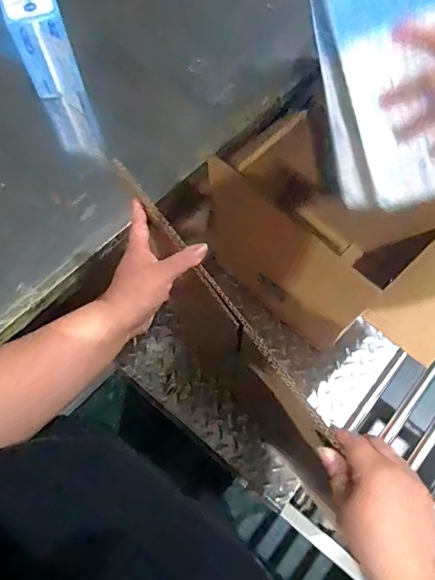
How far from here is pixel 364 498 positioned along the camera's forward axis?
38.1cm

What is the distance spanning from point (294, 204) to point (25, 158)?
0.799m

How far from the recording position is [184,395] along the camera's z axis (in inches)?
40.56

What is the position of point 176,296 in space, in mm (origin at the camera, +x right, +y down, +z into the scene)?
(-94, 16, 1067)

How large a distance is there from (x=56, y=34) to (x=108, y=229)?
0.342 m

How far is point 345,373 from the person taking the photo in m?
1.042

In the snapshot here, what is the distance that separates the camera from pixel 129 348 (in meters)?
1.050

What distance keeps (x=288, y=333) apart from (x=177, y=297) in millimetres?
267

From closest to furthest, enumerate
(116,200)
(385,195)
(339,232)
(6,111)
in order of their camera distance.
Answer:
(385,195) → (116,200) → (339,232) → (6,111)

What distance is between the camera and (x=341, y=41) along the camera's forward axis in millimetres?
457

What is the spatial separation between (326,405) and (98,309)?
0.695 meters

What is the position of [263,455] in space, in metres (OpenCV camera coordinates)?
(0.099, 0.354, 0.971)

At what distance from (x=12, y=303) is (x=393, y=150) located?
0.594m

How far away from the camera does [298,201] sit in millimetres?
1179

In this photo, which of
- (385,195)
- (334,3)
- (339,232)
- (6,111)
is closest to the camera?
(334,3)

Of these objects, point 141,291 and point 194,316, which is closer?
point 141,291

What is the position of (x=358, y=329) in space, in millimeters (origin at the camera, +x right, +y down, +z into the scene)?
(330, 94, 1066)

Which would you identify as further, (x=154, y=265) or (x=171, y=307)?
(x=171, y=307)

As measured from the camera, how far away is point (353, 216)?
1.104m

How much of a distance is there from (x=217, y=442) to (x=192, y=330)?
0.832 feet

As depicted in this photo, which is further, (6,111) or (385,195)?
(6,111)

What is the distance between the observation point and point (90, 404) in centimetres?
138.9

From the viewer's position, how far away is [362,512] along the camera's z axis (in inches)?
14.87
